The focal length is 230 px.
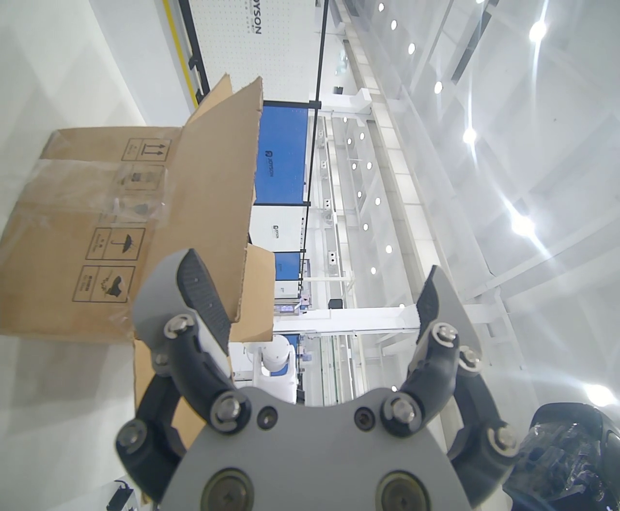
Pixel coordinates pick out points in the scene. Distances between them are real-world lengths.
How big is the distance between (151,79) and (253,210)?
2.17 m

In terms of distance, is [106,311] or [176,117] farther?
[176,117]

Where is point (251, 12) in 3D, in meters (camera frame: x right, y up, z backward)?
(-0.488, 1.816, -1.611)

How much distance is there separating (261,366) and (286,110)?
94.60 inches

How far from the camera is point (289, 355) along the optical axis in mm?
660

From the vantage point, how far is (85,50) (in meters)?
0.28

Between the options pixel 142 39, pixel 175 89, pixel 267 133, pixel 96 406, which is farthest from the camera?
pixel 267 133

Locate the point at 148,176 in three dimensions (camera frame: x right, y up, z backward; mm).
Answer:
(-187, 89, -251)

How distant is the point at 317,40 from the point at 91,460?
2.58m

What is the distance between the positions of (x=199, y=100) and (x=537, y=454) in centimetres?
293.4

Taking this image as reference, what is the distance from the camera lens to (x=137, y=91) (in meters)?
1.27

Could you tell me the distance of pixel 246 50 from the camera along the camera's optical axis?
5.983 ft

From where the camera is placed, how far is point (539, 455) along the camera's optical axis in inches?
13.38

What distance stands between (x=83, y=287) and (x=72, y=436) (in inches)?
9.82

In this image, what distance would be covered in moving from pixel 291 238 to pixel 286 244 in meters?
0.23

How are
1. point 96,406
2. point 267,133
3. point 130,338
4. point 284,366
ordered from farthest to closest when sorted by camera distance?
point 267,133 > point 284,366 > point 96,406 > point 130,338

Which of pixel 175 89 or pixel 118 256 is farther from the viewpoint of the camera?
pixel 175 89

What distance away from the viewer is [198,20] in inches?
64.04

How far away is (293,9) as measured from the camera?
160.6 centimetres

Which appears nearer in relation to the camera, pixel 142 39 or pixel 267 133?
pixel 142 39

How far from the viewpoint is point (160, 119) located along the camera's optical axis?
5.036ft

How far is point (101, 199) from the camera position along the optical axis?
0.786ft

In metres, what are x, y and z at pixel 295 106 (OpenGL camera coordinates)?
(-0.203, 1.464, -2.240)
